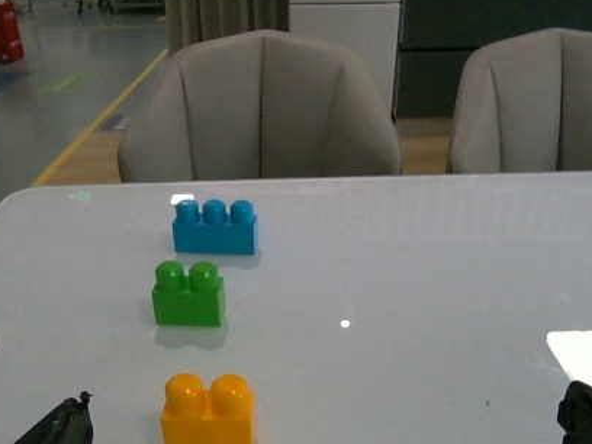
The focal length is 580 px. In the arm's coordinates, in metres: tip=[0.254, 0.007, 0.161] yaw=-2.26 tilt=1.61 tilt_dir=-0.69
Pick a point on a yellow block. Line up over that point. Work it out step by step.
Yellow block: at (208, 415)
Going straight down, the gripper lands: below the picture
Gap right in the picture ≈ -0.039 m
Gap up in the picture ≈ 0.228 m
Picture right, in the arm's axes = (cos(yaw), sin(yaw)) = (cos(-2.26), sin(-2.26)) = (-0.636, -0.772)
Picture up, in the arm's axes = (-sin(yaw), cos(yaw)) = (0.772, -0.636)
Move = gap right * picture right + gap up * picture up = -0.039 * (-0.636, -0.772) + 0.228 * (0.772, -0.636) = (0.201, -0.115) m
Goal = tip + move = (0.254, 0.007) + (0.201, -0.115) = (0.455, -0.108) m
Length of the move = sqrt(0.201^2 + (-0.115)^2) = 0.232 m
Already lined up (within 0.02 m)? 0.232 >= 0.02, so no
